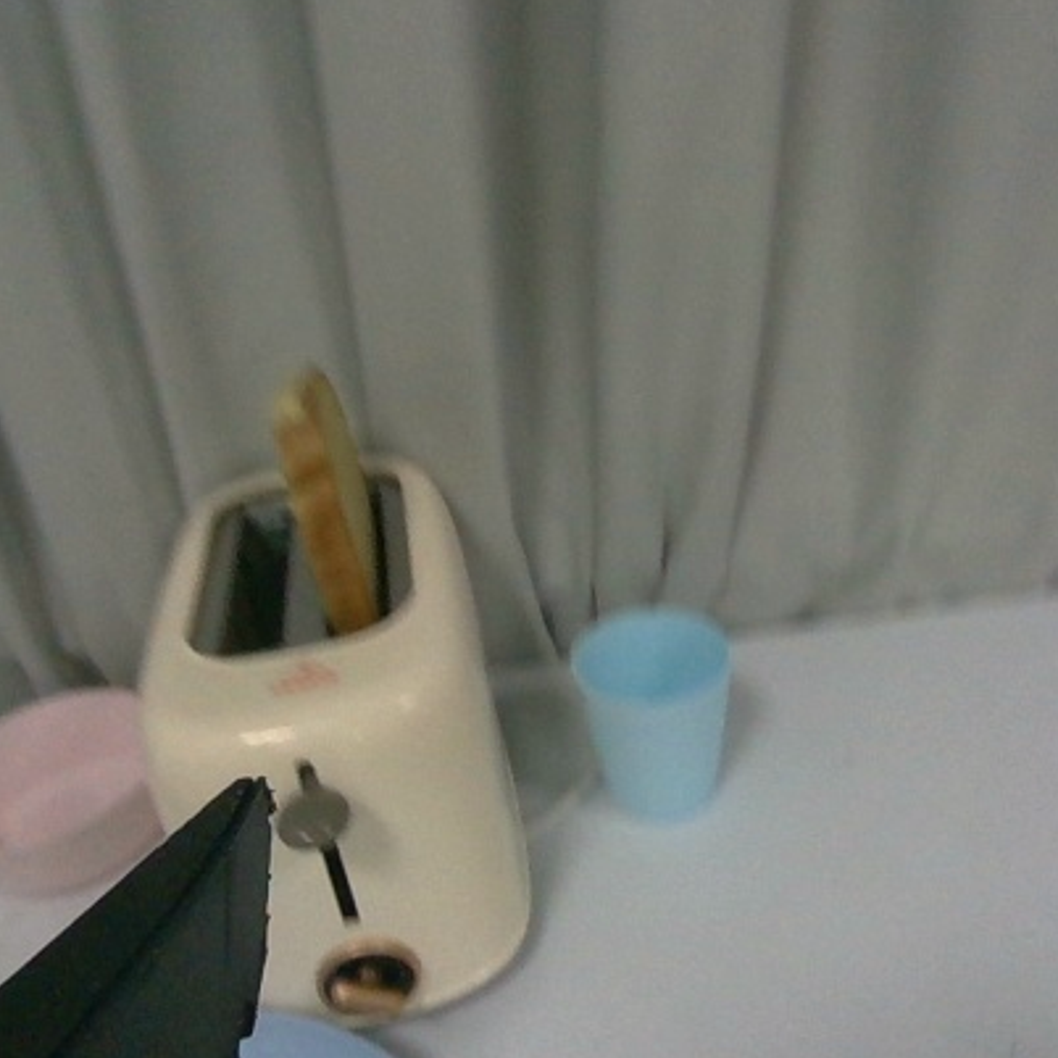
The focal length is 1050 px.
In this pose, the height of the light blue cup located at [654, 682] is 8.3 cm.
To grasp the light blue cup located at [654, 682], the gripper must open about 6.3 cm.
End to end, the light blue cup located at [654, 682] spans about 10.2 cm.
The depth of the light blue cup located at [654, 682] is 52.9 cm.
